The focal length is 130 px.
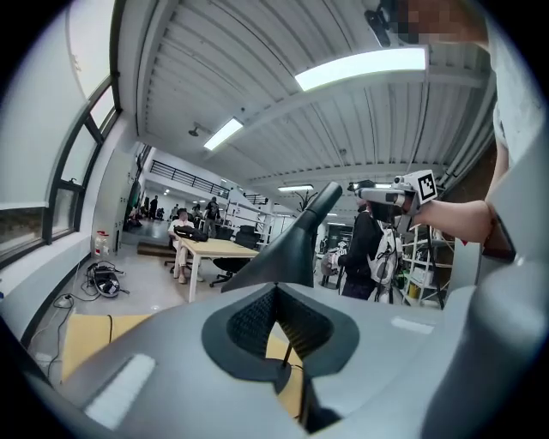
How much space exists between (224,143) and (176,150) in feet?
5.501

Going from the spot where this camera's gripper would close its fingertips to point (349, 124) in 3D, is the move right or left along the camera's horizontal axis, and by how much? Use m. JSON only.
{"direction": "right", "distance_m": 1.155}

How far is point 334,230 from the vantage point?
4895mm

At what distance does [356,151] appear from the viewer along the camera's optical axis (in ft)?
6.813

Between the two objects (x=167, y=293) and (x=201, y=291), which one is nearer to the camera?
(x=167, y=293)

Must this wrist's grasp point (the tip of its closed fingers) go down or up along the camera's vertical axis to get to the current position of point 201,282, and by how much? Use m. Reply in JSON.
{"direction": "down", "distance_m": 1.024}

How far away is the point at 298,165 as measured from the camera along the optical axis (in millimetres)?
3157

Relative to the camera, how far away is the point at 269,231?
4939 mm

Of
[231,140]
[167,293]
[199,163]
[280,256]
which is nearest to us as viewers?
[280,256]

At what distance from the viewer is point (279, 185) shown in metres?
4.452

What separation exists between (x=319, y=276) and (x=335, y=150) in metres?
3.507

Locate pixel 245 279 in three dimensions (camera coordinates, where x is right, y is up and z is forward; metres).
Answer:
(-0.042, -0.092, 0.184)

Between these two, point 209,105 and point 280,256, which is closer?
point 280,256

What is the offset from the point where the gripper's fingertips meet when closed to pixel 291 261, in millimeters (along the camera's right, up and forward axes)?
(19, -13, 83)

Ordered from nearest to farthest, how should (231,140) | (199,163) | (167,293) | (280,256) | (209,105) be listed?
(280,256) → (167,293) → (209,105) → (231,140) → (199,163)

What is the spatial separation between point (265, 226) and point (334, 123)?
12.916 ft

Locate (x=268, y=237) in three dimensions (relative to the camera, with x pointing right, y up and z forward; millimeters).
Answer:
(-186, -743, 5075)

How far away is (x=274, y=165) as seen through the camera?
3.350m

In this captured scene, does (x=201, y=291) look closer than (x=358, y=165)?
Yes

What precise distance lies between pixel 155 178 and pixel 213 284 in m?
5.049

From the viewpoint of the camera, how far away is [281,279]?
0.179 meters

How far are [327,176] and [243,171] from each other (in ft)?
8.709

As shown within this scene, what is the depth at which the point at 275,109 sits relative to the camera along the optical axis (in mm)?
1487

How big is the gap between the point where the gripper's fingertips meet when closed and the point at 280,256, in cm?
8.8

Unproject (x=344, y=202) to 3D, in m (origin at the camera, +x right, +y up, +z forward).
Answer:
(2.523, 0.589, 4.259)

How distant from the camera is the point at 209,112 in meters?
1.740

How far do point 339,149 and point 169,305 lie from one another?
11.919 ft
